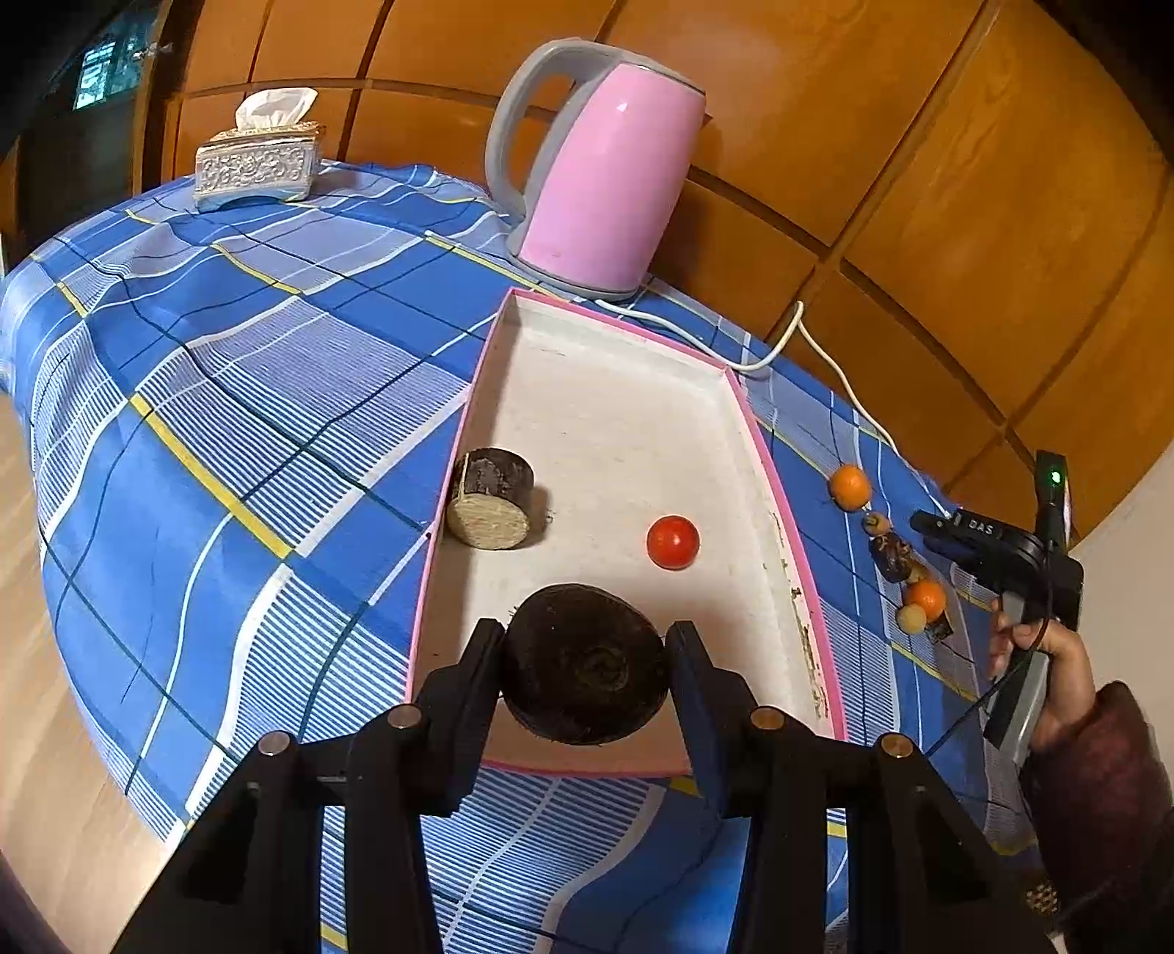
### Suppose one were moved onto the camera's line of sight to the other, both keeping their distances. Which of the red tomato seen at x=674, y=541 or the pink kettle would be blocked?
the pink kettle

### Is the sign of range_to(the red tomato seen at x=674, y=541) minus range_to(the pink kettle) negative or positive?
negative

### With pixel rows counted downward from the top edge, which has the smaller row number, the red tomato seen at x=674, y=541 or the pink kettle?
the pink kettle

